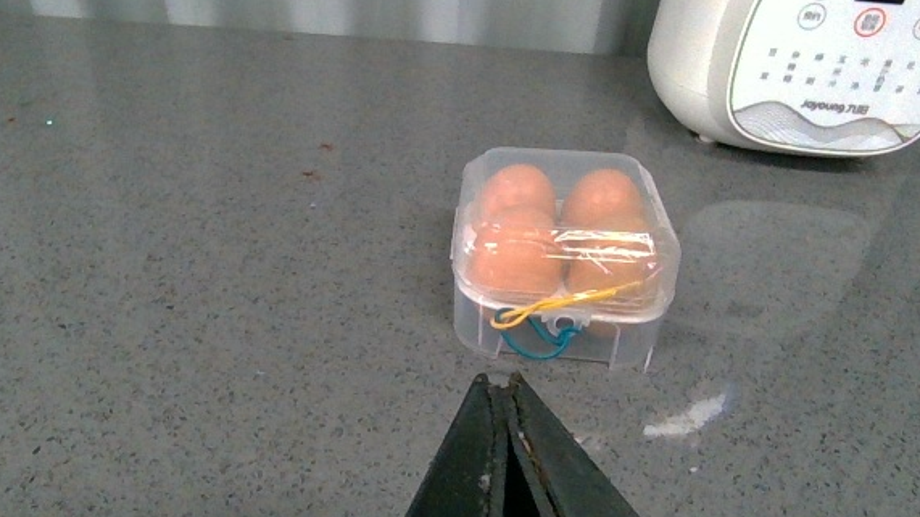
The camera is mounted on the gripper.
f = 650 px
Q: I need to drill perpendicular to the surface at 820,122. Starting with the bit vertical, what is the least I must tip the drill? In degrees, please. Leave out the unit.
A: 89
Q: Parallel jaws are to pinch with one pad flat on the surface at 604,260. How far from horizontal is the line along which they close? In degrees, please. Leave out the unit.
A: 37
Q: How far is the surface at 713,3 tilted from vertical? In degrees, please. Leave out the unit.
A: 2
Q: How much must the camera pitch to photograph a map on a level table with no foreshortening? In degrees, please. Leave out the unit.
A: 56
